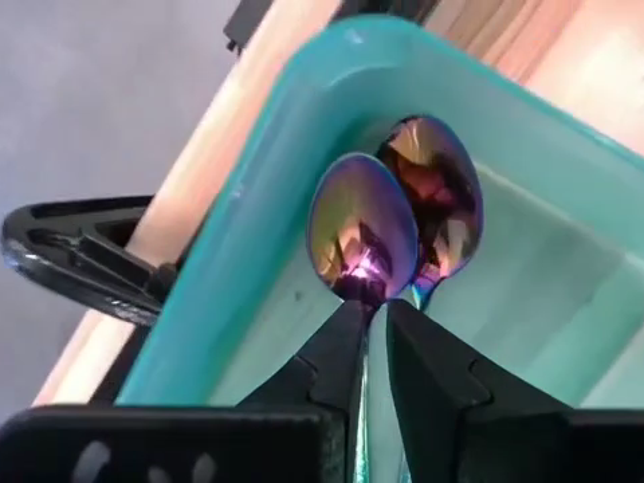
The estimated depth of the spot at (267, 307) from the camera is 6.1 in.
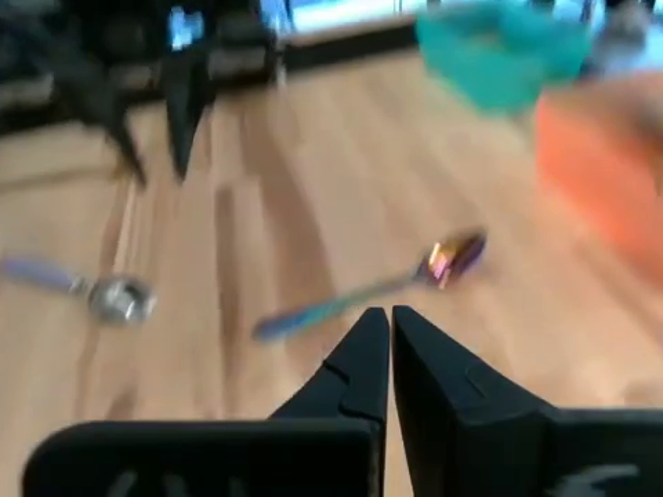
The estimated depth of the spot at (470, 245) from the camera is 13.0 in.
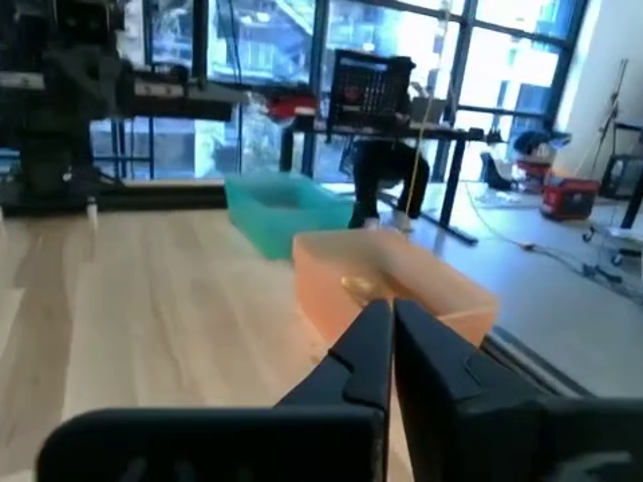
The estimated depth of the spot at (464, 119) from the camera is 180.9 in.
